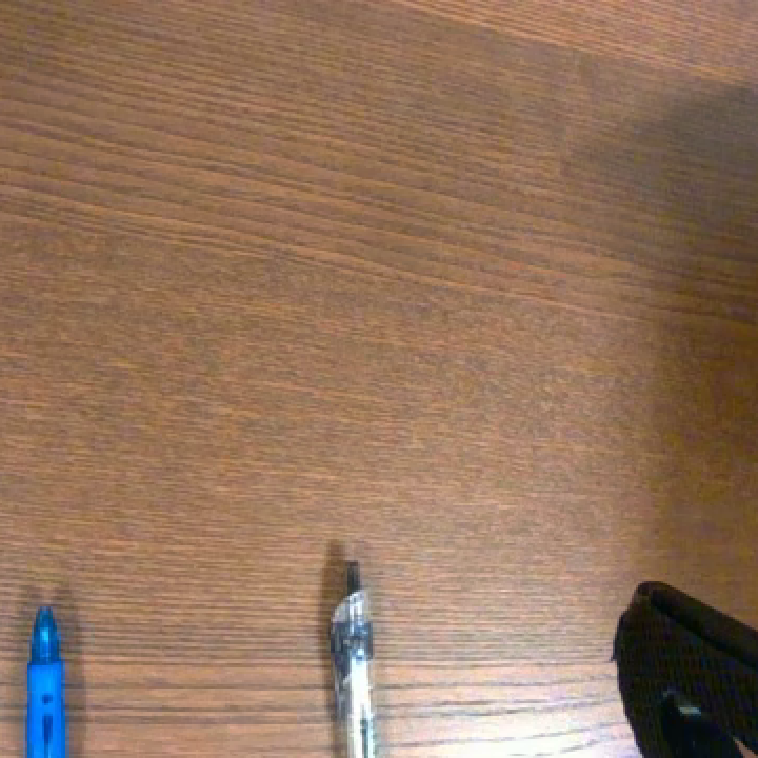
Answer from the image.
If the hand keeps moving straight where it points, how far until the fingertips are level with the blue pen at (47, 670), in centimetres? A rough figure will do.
8 cm or so.
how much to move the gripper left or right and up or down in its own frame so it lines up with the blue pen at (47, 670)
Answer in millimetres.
Go 78 mm to the left and 104 mm down.
